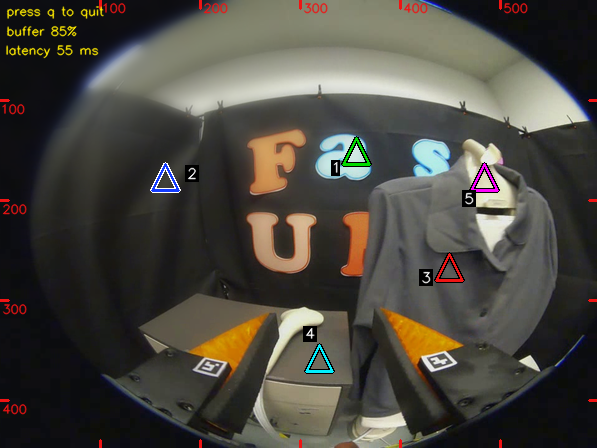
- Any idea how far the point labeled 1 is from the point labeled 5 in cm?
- ~70.4 cm
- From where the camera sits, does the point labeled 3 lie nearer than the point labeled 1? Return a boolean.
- true
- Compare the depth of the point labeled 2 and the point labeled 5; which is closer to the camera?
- the point labeled 5
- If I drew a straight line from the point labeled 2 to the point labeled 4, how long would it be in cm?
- ~101.4 cm
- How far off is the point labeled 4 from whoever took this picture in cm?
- ~33.8 cm
